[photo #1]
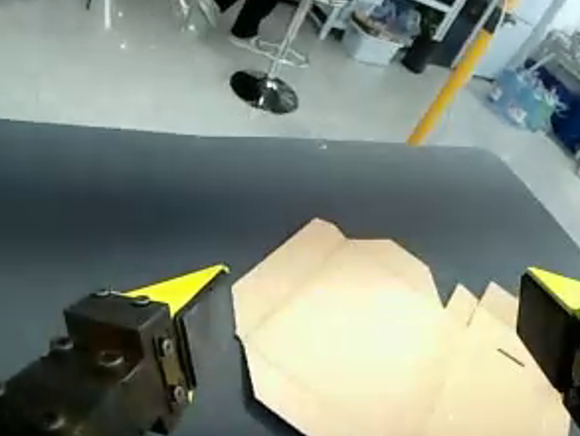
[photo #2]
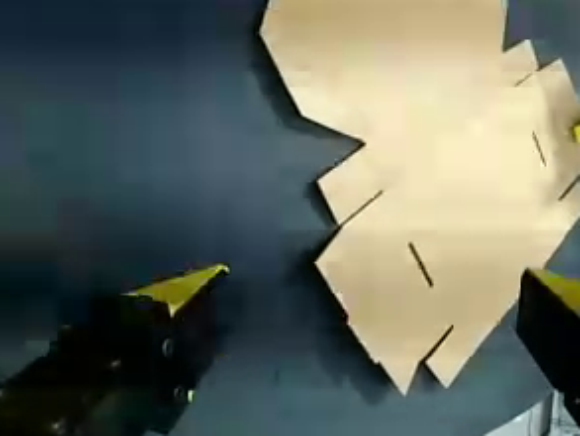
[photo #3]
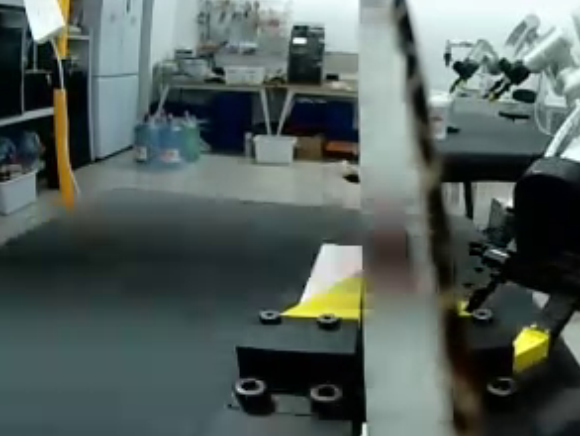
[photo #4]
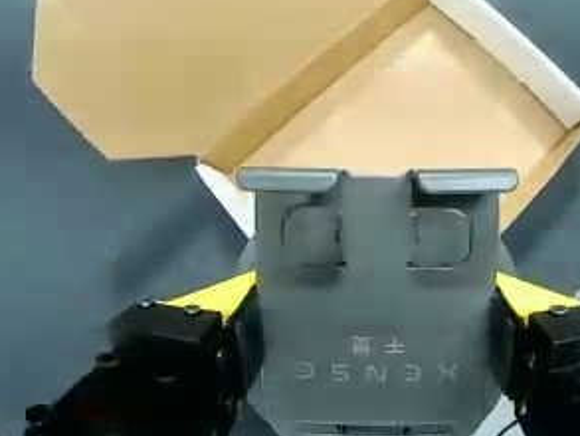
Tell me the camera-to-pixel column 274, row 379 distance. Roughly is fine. 10 centimetres
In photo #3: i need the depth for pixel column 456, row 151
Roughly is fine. 122 centimetres
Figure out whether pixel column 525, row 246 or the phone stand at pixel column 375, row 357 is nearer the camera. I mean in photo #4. the phone stand at pixel column 375, row 357
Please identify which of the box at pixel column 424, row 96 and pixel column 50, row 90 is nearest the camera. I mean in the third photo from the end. pixel column 50, row 90
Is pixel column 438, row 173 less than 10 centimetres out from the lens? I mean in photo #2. no
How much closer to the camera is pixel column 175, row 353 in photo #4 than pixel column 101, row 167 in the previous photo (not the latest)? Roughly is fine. 378 centimetres
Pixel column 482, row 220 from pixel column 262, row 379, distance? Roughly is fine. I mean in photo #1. 45 centimetres
